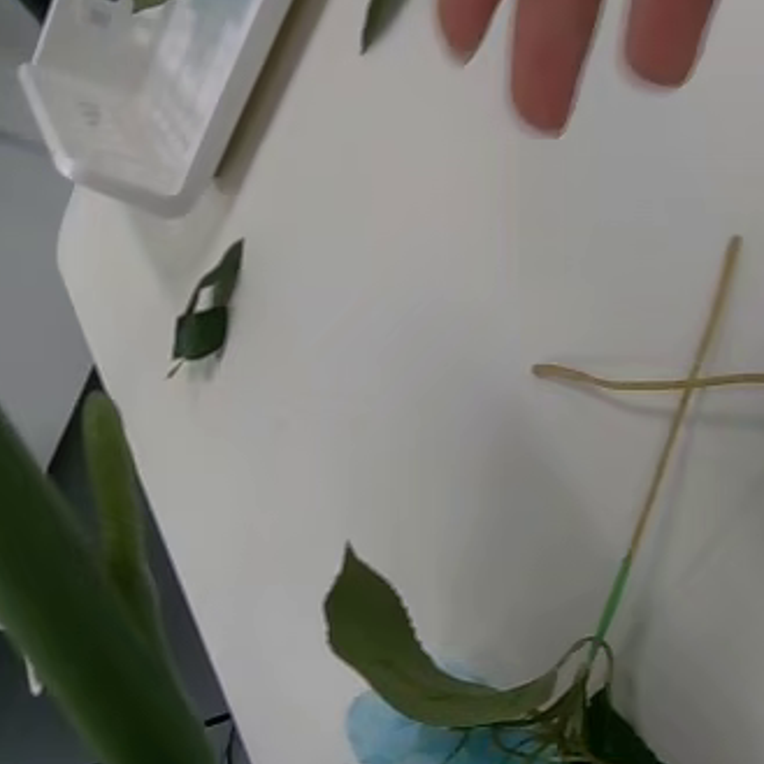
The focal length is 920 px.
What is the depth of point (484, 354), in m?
0.46
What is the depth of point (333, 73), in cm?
62.5
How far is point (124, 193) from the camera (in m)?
0.70
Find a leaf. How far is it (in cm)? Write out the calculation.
Location: (368, 625)
Edge pixels: (326, 601), (520, 719)
Apparent span = √((520 − 326)² + (719 − 601)²) = 227 px
Physical span ≈ 8.4 cm
Depth = focal length × physical span ÷ apparent span = 920 × 8.4 ÷ 227 = 34.0 cm
